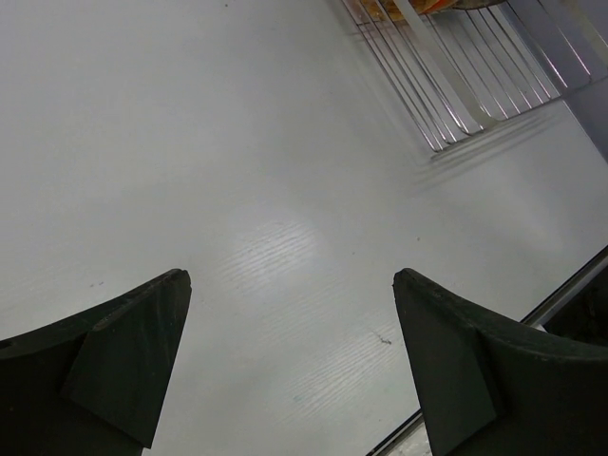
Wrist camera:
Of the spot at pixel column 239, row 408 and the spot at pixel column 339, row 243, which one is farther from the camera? the spot at pixel column 339, row 243
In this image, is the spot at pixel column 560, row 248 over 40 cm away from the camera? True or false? true
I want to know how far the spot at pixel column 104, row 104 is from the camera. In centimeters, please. 34.6 cm
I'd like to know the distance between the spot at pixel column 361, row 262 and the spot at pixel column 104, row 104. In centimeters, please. 29.3 cm
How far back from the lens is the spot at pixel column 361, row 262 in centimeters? 38.7 cm
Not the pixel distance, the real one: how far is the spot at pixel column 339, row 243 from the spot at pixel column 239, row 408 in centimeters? 18.0 cm
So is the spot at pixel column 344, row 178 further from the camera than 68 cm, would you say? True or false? false
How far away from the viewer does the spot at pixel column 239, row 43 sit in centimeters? 42.5 cm
